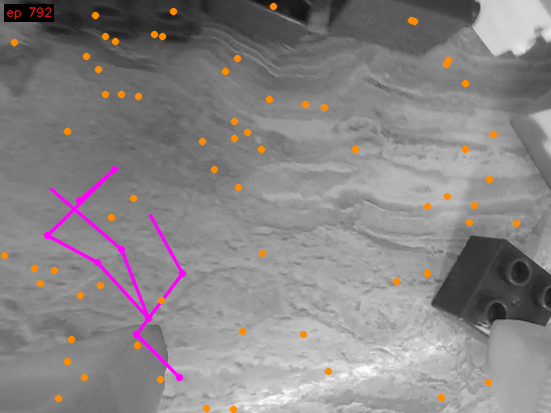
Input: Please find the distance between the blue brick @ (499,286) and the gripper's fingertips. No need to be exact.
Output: About 8 cm from the blue brick @ (499,286).
